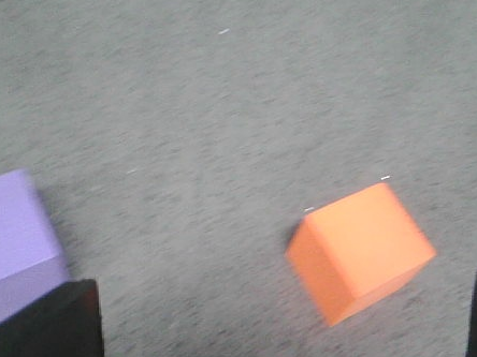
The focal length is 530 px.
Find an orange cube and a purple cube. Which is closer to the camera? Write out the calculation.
Orange cube: at (360, 247), depth ≈ 32.0 cm
Purple cube: at (1, 259), depth ≈ 27.3 cm
Compare the depths: 27.3 < 32.0
Closer to the camera: purple cube
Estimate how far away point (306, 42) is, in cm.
49.8
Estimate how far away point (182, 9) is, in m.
0.49
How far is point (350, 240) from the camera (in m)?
0.32
